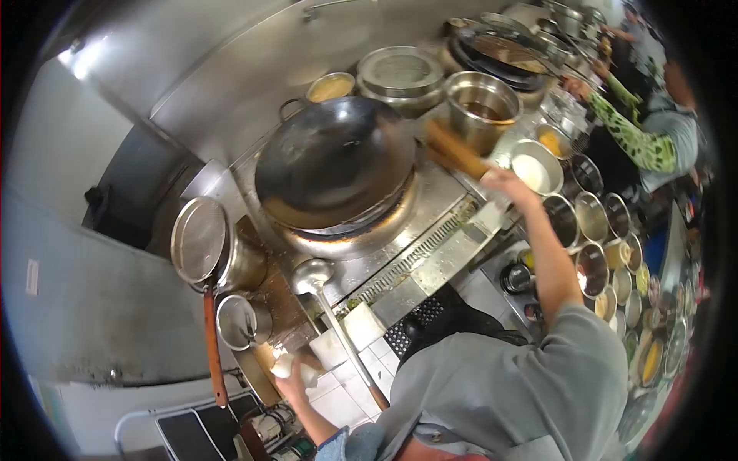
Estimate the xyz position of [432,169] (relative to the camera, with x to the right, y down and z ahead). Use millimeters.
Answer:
(245, -207, 725)

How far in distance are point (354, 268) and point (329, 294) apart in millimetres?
111

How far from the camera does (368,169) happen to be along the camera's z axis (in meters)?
0.69

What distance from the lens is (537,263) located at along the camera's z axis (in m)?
0.34

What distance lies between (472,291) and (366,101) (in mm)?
1059

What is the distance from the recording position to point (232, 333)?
599 millimetres

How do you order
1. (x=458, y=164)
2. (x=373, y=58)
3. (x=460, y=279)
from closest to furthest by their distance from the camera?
(x=458, y=164) → (x=373, y=58) → (x=460, y=279)

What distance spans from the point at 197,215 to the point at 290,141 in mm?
363

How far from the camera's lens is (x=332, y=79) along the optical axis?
80.2cm

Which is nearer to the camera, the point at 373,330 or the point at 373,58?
the point at 373,330

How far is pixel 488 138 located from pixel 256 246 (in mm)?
806

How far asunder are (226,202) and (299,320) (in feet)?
1.79

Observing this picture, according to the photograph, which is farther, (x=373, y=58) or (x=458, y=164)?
(x=373, y=58)

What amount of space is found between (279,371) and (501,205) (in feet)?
2.10

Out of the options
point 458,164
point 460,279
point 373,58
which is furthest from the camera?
point 460,279

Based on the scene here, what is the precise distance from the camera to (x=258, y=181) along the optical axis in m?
0.60

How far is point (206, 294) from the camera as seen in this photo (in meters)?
0.46

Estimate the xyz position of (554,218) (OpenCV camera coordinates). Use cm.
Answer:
(60.0, -4.5, 53.4)

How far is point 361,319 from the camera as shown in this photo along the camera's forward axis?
1.893 ft

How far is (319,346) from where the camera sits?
56.9cm

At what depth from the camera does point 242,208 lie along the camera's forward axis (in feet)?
2.59

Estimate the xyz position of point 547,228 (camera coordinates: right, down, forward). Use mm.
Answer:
(332, -8, 315)
